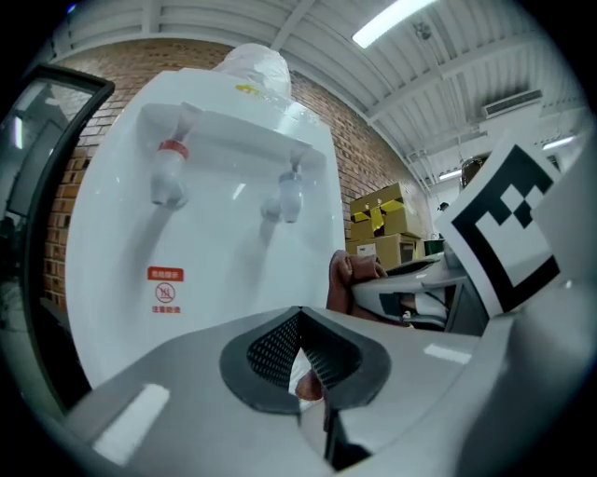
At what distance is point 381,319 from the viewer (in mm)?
110

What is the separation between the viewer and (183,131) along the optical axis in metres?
0.076

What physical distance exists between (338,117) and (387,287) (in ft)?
5.261

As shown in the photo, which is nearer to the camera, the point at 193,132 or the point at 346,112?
the point at 193,132

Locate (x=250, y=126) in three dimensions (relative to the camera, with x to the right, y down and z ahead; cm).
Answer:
(-5.4, -13.0, 13.1)

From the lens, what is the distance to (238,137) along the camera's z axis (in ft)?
0.469

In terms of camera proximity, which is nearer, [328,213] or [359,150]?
[328,213]

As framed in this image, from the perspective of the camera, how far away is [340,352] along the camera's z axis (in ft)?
0.206

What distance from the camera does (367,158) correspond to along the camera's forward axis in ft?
4.041

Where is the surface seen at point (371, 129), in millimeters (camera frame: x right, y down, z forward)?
(1059, -1564, 1575)

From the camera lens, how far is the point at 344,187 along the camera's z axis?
0.907 m

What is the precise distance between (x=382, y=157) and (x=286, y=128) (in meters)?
1.991

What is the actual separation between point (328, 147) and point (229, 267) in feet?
0.727

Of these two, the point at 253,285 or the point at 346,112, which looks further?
the point at 346,112

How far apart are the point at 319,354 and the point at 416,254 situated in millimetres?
834

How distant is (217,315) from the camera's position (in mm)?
116

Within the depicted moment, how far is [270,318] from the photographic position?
8.5 centimetres
